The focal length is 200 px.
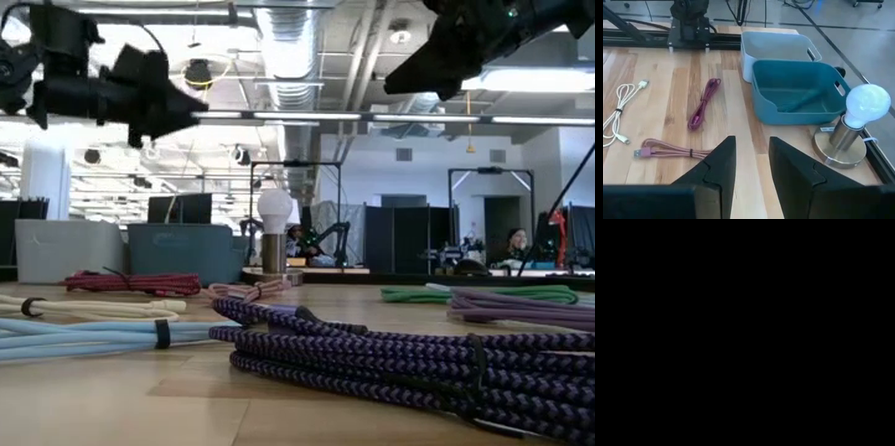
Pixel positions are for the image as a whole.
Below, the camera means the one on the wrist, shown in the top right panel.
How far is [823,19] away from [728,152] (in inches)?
151.86

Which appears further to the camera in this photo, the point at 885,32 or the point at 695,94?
the point at 885,32

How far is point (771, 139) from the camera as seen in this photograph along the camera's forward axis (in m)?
0.105

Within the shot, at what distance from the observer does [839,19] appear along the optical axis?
345.9 cm

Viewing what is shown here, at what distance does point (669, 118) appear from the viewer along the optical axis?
0.397m

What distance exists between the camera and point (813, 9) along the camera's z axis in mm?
3666

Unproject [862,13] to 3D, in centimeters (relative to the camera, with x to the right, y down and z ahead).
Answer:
(207.5, -177.0, 381.3)

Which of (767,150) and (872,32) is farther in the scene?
(872,32)

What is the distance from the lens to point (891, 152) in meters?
1.623

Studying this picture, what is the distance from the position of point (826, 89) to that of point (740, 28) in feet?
1.338

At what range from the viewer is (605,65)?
0.481 metres

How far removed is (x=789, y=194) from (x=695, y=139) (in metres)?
0.320

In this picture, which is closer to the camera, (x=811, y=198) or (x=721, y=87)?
(x=811, y=198)

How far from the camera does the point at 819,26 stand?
10.439ft

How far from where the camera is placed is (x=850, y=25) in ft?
10.960

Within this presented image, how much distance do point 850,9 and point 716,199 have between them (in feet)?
15.393

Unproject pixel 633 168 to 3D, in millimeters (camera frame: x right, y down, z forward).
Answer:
(-193, 98, 315)
